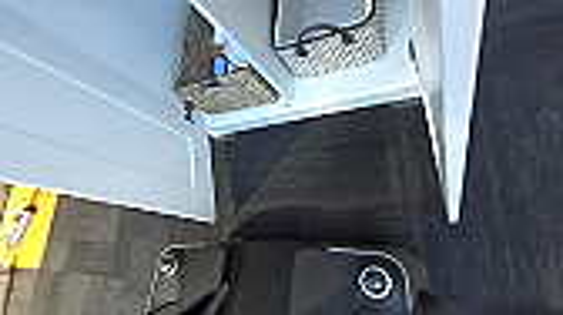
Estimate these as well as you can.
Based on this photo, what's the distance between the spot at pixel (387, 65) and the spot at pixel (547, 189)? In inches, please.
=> 19.3in
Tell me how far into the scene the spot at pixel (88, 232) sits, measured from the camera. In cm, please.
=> 144.0cm
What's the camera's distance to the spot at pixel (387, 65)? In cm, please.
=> 84.5cm
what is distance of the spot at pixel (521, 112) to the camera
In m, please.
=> 0.735m
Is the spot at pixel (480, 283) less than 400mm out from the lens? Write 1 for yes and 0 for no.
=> 0
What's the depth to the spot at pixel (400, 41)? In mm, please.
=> 847mm
